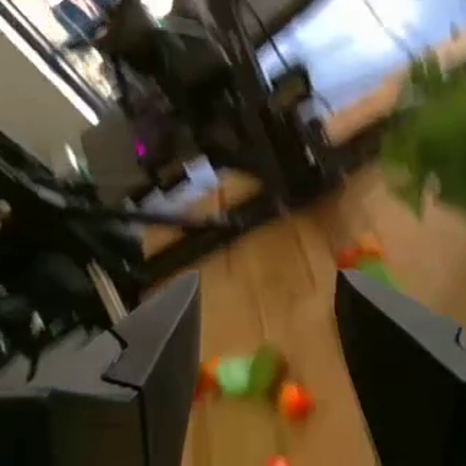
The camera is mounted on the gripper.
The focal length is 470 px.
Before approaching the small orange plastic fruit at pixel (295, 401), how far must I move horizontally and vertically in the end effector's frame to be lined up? 0.06 m to the right, 0.31 m down.
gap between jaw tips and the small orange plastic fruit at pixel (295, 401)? 0.44 m.
